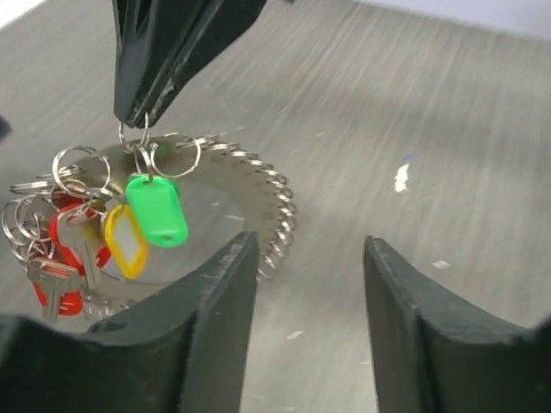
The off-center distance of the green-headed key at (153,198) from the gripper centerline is 0.071 m to the left.
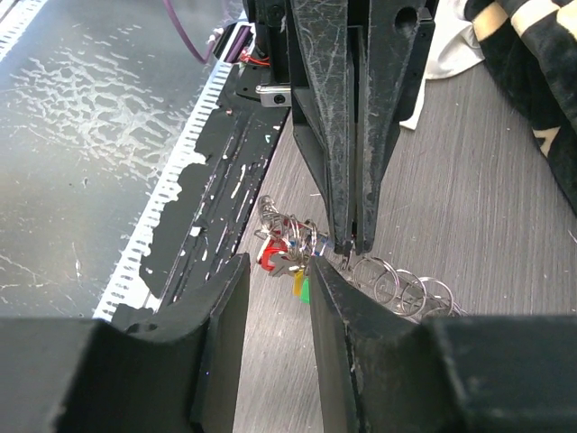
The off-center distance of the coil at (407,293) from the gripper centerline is 0.141 m to the right.
